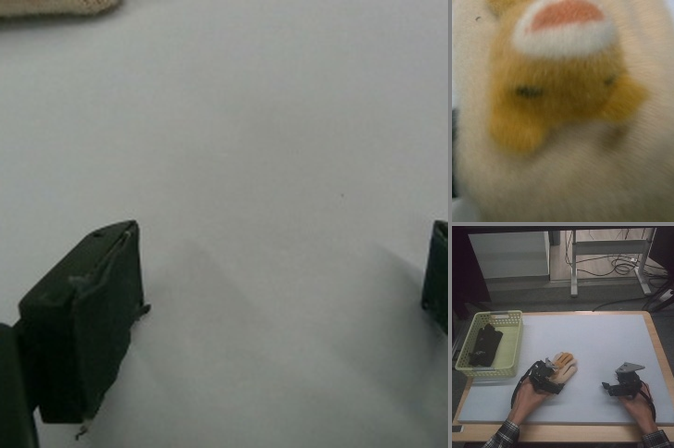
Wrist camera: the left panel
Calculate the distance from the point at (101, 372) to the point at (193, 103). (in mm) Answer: 98 millimetres or so.
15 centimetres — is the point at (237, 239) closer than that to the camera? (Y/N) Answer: Y
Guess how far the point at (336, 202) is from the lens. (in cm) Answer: Its depth is about 12.2 centimetres.
